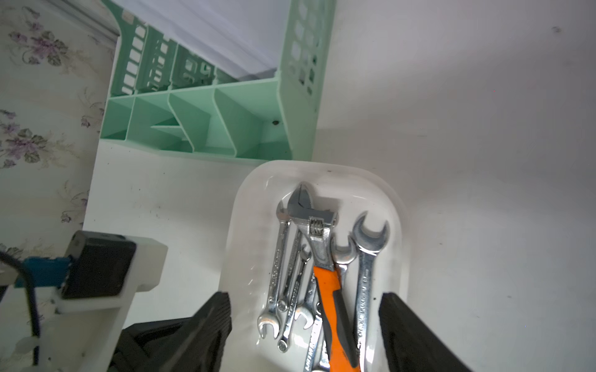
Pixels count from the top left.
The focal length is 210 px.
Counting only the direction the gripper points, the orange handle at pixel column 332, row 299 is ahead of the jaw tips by 78mm.
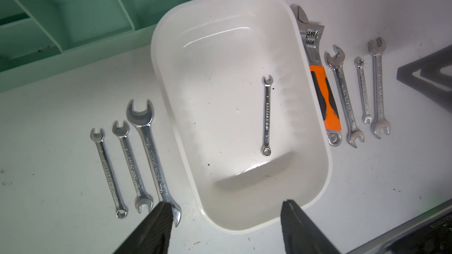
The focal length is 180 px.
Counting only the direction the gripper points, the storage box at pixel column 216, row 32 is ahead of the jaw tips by 206mm.
